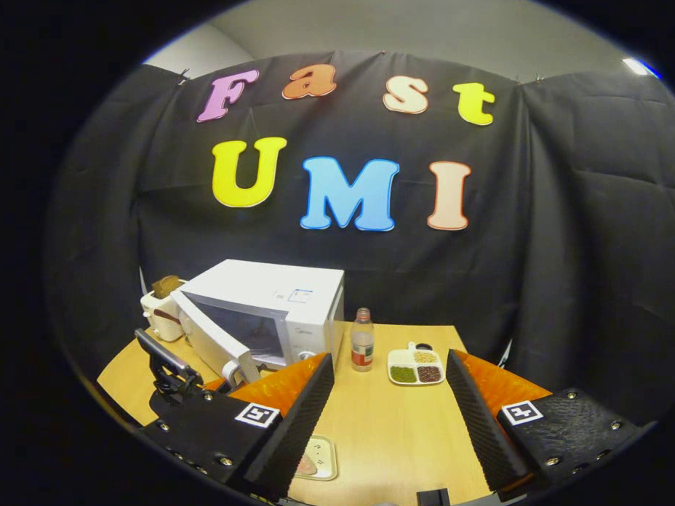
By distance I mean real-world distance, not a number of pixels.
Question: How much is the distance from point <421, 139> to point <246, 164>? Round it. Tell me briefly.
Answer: Approximately 69 cm.

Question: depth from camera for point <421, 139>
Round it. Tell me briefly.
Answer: The camera is 75 cm from point <421, 139>.

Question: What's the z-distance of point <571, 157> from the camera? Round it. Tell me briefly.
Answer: It's about 46 cm away.

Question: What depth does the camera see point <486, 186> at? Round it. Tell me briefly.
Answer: Point <486, 186> sits about 75 cm away.

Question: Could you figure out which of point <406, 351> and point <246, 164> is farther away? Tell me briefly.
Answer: Farther: point <246, 164>

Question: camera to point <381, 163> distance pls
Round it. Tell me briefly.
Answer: It's about 78 cm away.

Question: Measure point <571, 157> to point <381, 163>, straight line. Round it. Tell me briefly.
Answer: They're about 76 cm apart.

